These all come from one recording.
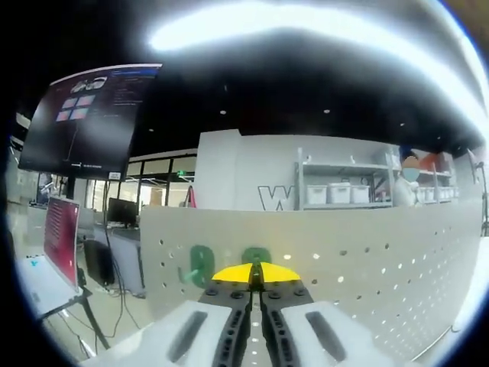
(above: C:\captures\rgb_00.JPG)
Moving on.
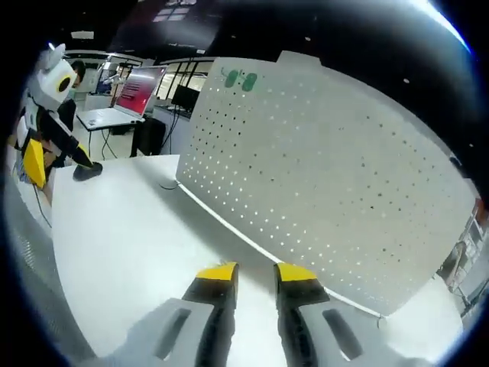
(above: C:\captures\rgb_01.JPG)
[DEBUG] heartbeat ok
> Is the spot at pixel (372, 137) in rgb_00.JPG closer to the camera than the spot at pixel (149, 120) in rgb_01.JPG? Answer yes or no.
No.
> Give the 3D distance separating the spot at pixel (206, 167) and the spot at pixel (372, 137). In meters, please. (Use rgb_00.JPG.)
Around 3.28 m.
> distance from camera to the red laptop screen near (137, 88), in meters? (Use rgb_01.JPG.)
Around 0.48 m.
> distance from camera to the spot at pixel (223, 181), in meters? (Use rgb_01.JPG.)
Around 0.35 m.
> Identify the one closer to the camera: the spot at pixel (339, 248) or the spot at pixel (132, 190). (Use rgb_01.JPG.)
The spot at pixel (339, 248).
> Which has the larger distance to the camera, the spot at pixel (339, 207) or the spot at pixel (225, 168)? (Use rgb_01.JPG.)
The spot at pixel (225, 168).
